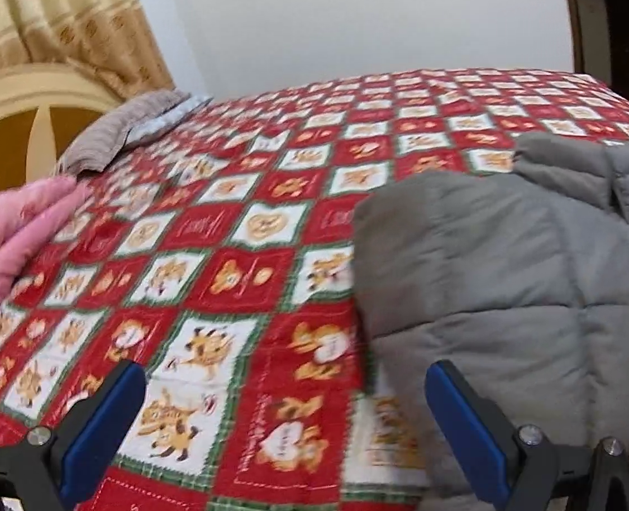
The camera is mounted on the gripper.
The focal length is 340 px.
**Question:** What is the Euclidean distance between the spot at pixel (431, 17) and the spot at pixel (131, 39)? Answer in centimeters. Round it. Leave out the unit.
**Answer:** 166

**Question:** What distance is the spot at pixel (131, 39) from the camera at? Answer in centimeters. Round it. Leave out the unit.
**Answer:** 131

**Question:** From the camera, how far is the spot at pixel (431, 17)? Answer in centimeters. Round it. Leave out the unit.
**Answer:** 159

**Question:** Which is the more faraway one, the spot at pixel (261, 464) or the spot at pixel (95, 43)?
**Answer:** spot at pixel (95, 43)

**Question:** Does the spot at pixel (275, 287) sit beyond the 20cm mark from the camera? Write 1 for yes and 0 for no.
**Answer:** 1

**Question:** Which is closer to the camera if you compare the spot at pixel (177, 335) and the spot at pixel (253, 227)?
**Answer:** spot at pixel (177, 335)

